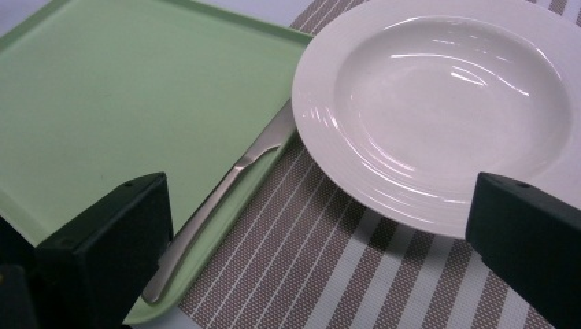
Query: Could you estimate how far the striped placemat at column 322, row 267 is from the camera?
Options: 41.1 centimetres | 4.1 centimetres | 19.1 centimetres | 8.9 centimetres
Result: 19.1 centimetres
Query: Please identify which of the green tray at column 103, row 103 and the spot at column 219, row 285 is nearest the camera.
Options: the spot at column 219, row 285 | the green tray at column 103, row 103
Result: the spot at column 219, row 285
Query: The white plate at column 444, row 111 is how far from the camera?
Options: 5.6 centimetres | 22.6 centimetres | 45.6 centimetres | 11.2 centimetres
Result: 22.6 centimetres
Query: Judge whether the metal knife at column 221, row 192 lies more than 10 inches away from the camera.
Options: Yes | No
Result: No
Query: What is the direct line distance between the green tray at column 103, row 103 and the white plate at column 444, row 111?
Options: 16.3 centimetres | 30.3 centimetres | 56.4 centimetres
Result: 30.3 centimetres
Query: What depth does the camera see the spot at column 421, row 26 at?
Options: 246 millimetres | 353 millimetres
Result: 246 millimetres
